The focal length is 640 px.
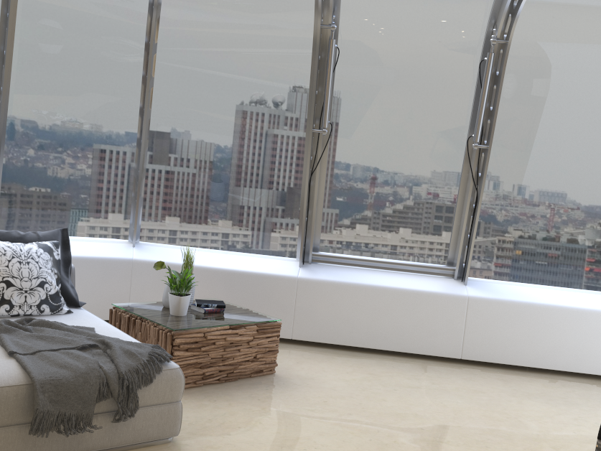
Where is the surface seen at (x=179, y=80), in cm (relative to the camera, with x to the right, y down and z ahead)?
(-110, -133, 586)

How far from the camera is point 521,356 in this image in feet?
18.6

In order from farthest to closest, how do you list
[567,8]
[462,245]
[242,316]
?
[462,245] > [567,8] > [242,316]

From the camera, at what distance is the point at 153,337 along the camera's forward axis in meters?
4.37

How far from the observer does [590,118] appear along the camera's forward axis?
5.57 m

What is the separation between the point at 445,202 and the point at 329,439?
297 centimetres

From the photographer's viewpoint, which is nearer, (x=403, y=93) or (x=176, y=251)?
(x=403, y=93)

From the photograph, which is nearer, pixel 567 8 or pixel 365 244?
pixel 567 8

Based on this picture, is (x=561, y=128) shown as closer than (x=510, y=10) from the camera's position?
No

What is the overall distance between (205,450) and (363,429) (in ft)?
3.42

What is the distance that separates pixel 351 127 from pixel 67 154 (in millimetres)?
2608

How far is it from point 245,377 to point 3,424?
80.5 inches

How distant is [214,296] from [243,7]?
8.43 ft

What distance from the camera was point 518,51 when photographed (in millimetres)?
5446

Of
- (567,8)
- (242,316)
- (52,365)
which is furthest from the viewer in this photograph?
(567,8)

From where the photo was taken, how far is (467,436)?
3.94 meters

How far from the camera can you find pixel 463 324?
18.7ft

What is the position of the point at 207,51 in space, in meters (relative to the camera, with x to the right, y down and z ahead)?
(-0.84, -1.56, 5.74)

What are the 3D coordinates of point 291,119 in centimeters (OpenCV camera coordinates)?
(-9, -97, 586)

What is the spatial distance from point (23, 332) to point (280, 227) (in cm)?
311

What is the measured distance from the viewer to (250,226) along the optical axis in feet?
20.5

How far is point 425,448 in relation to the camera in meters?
3.68

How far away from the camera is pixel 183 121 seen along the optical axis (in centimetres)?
598
